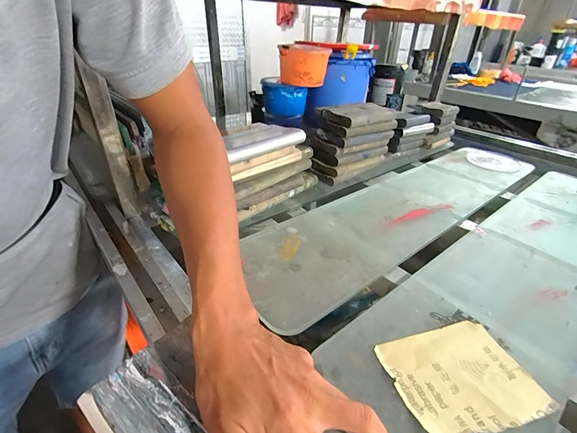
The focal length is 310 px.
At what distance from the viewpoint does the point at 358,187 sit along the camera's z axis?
72.1cm

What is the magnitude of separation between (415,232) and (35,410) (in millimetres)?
928

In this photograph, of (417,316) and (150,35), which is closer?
(150,35)

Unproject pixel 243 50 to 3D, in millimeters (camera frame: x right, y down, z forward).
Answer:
(-301, -1122, 2122)

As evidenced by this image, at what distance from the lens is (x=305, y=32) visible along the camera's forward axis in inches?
101.69

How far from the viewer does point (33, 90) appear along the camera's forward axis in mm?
254

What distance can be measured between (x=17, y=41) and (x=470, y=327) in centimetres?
51.0

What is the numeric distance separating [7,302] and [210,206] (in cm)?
36.9

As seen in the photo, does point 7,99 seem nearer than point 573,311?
Yes

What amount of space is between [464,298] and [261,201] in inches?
14.04

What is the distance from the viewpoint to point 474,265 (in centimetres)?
49.6

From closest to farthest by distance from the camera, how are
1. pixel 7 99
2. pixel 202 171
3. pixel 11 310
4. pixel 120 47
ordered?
pixel 7 99 → pixel 120 47 → pixel 202 171 → pixel 11 310

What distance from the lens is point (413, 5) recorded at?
2.538ft

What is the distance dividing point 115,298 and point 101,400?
41.3cm

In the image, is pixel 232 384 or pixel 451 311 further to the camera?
pixel 451 311

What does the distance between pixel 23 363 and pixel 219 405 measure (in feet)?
1.461

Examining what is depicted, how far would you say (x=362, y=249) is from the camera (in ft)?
1.664

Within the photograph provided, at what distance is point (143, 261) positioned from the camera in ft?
1.412

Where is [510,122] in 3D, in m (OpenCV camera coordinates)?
(1.563, -0.657, 2.211)

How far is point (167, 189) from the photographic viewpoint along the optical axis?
33.4 cm

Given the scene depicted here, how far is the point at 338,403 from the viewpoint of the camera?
0.771 feet

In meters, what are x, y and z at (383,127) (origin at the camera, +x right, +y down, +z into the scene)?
(0.214, -0.200, 0.708)

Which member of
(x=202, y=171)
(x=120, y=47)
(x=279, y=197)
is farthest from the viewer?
(x=279, y=197)
